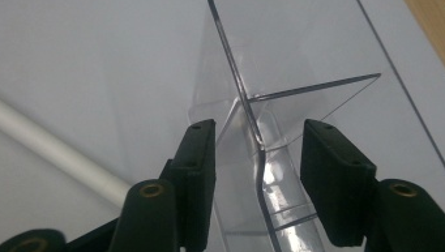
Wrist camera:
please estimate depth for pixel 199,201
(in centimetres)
6.5 centimetres from the camera.
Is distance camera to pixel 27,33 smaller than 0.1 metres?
no
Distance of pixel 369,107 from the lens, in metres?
Its depth is about 0.125 metres.
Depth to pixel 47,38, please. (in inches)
Looks like 7.4 inches.
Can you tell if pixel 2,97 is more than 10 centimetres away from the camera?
yes
